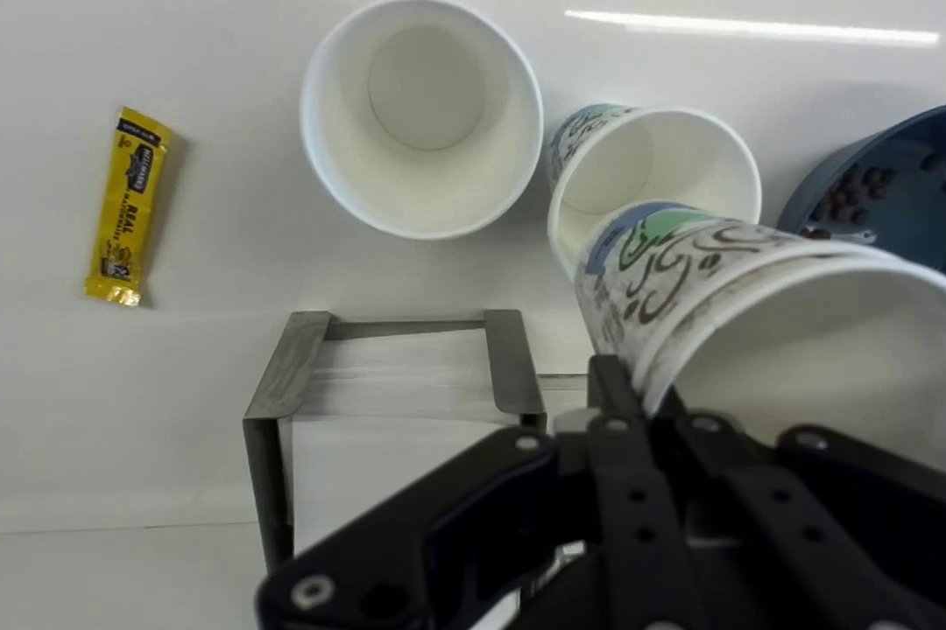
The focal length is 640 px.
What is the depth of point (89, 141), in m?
0.329
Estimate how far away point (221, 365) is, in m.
0.397
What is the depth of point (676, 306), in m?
0.150
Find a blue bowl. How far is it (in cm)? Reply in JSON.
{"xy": [942, 191], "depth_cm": 38.5}
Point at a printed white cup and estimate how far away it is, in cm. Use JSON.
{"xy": [798, 331], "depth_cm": 19.0}
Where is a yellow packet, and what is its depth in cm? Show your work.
Pixel: (144, 136)
Endpoints: (103, 202), (151, 211)
Size in the image = √((151 - 103)² + (211 - 202)²) = 49 px
Real size ≈ 2.5 cm
Distance from the camera = focal length · real size / size in the image = 640 · 2.5 / 49 = 32.7 cm
